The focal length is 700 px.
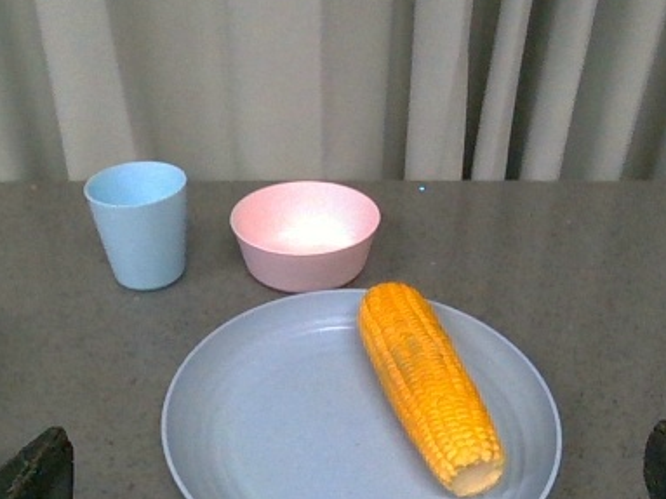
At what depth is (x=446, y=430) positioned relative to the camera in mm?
362

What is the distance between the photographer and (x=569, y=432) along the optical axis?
0.422 meters

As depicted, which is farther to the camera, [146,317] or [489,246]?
[489,246]

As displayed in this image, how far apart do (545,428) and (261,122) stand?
42.7 cm

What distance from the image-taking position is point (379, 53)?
68.2 cm

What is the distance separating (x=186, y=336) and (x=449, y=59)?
36.0cm

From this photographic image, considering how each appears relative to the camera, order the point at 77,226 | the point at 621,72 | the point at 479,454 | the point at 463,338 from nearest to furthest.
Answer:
the point at 479,454 → the point at 463,338 → the point at 77,226 → the point at 621,72

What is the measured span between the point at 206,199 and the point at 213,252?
10.9 cm

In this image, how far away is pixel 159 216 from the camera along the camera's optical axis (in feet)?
1.671

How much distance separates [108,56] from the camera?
648mm

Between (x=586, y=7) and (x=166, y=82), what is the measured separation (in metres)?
0.399

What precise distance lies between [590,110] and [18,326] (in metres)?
0.574

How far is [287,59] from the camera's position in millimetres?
657

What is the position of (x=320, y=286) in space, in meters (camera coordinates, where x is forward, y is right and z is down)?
(0.541, -0.010, 0.029)

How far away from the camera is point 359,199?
58.3cm

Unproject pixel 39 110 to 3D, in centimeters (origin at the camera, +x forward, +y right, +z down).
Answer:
(71.6, -30.7, -14.5)

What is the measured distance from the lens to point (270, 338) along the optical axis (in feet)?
1.546

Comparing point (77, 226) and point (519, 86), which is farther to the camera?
point (519, 86)

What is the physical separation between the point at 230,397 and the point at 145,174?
218 mm

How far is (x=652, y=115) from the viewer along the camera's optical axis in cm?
74.0

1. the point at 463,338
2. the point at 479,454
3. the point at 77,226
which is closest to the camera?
the point at 479,454

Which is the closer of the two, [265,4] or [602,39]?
[265,4]

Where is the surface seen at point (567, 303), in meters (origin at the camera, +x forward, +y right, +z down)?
(0.543, 0.181, 0.042)
